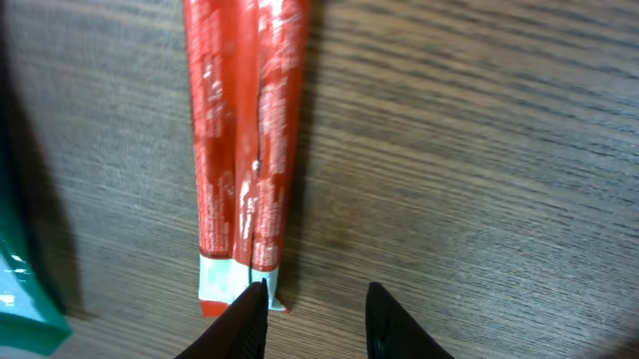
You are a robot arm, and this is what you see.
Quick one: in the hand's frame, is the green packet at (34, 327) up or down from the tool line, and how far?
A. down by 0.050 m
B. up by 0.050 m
A.
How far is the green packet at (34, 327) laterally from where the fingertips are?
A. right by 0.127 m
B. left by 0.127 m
B.
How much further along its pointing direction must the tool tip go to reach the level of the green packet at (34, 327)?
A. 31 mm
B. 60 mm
A.
